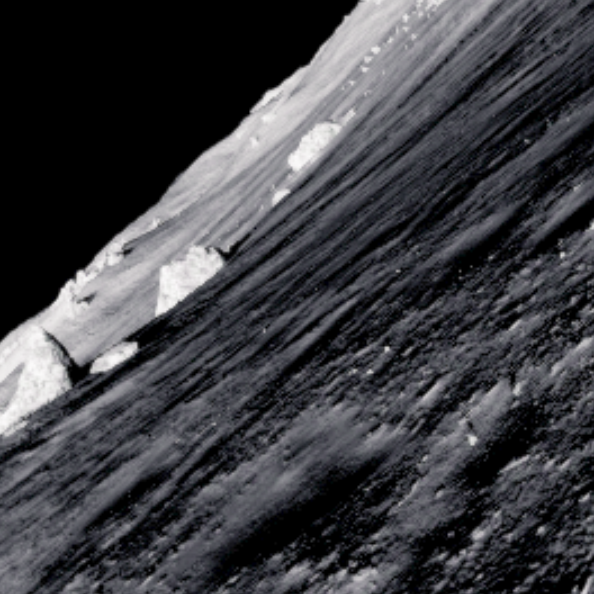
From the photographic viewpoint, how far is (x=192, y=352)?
1384 cm

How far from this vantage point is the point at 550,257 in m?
4.22

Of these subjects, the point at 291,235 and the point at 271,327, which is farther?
the point at 291,235

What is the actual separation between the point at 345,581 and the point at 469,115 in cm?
1324

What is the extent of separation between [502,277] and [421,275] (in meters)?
1.64

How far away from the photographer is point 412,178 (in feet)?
41.3

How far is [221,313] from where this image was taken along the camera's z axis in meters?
17.4

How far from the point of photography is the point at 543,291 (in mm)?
3897

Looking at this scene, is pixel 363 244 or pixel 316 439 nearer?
pixel 316 439

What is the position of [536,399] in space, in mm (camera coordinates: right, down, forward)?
(1020, 415, 3048)

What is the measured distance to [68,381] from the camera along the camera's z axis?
75.1ft

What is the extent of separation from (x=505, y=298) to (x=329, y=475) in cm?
143

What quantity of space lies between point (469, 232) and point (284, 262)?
36.5 ft

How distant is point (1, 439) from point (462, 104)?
51.5ft

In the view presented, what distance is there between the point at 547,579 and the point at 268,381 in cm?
519

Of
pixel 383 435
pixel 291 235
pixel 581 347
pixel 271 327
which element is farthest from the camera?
pixel 291 235

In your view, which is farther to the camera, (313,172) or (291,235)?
(313,172)

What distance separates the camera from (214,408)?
8158 mm

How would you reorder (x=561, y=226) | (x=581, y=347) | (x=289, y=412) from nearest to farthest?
(x=581, y=347) → (x=561, y=226) → (x=289, y=412)

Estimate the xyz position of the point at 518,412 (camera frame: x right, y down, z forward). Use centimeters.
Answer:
(95, 47, 307)

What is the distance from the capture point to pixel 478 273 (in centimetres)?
503

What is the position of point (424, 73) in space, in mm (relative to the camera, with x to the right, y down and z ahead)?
(9744, -17165, 52339)

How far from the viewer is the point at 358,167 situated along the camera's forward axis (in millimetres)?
28255
